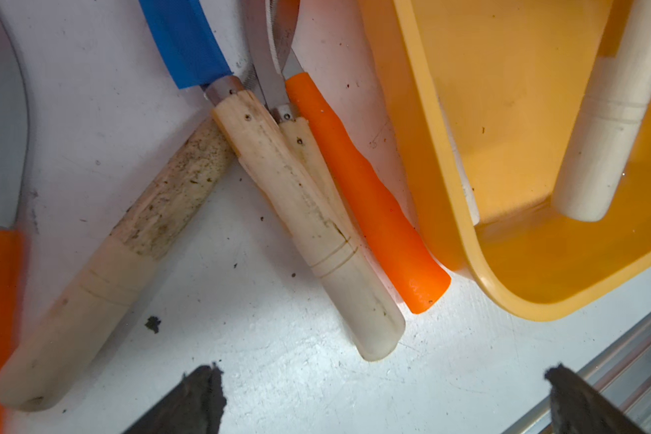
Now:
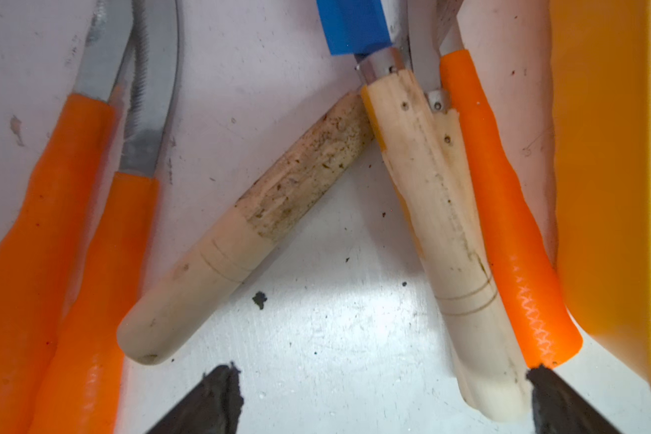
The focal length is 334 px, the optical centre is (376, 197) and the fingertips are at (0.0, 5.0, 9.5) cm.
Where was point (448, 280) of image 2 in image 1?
[312, 247]
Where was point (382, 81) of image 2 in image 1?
[225, 102]
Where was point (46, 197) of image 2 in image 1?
out of view
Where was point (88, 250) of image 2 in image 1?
out of view
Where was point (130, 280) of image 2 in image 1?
[1, 336]
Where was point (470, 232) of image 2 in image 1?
[325, 206]
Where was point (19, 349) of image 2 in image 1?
out of view
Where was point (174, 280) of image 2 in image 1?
[53, 317]
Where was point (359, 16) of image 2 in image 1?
[197, 54]
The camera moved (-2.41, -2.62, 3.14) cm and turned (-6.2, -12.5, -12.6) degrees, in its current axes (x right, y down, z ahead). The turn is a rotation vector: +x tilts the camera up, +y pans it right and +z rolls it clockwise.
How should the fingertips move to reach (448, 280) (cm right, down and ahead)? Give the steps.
In image 1: (312, 247)
Lens distortion: small
With the camera's turn undone = (312, 247) rotated by (6.2, 12.5, 12.6) degrees = (380, 203)
Shift in y = 203 - 280 = -77 px
Pixels from centre = 203 - 197 = 6 px
Depth = (focal length · move down - pixels from centre · move ahead) / shift = (334 · (-2.62) - 6 · 3.14) / (-77) = (-875.08 - 18.84) / (-77) = -893.92 / (-77) = 11.6 cm
Right of the camera ≈ 2.5 cm
Down from the camera ≈ 2.7 cm
From the fingertips = (right, down, depth) - fingertips = (2.5, 2.7, 11.6) - (0.0, 5.0, 9.5) = (2.5, -2.3, 2.1) cm
Would the fingertips close on that exact spot? no
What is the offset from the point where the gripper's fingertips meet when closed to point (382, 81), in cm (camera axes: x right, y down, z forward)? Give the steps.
In image 1: (225, 102)
Lens distortion: small
With the camera's turn undone = (225, 102) rotated by (6.2, 12.5, 12.6) degrees = (328, 47)
Shift in x = 328 - 382 = -54 px
Pixels from centre = 328 - 376 = -48 px
Depth = (focal length · move right - pixels from centre · move ahead) / shift = (334 · (-2.41) - (-48) · 3.14) / (-54) = (-804.94 - (-150.72)) / (-54) = -654.22 / (-54) = 12.1 cm
Right of the camera ≈ 0.2 cm
Down from the camera ≈ -3.9 cm
From the fingertips = (right, down, depth) - fingertips = (0.2, -3.9, 12.1) - (0.0, 5.0, 9.5) = (0.2, -8.9, 2.6) cm
Would the fingertips close on that exact spot? no
